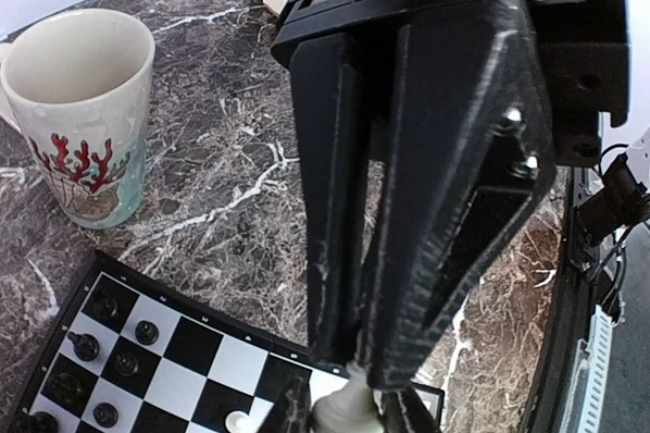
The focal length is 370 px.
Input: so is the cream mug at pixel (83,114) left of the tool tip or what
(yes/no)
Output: yes
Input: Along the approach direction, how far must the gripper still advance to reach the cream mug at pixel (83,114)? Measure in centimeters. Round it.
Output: 9 cm or so.
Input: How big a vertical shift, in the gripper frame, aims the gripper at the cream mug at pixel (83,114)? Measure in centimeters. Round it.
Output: Roughly 6 cm up.
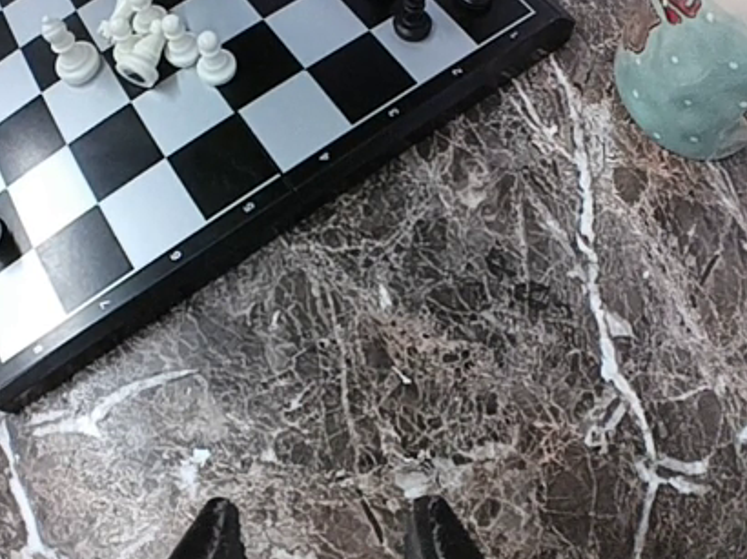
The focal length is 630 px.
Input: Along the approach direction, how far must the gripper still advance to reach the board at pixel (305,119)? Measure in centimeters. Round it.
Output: 16 cm or so.
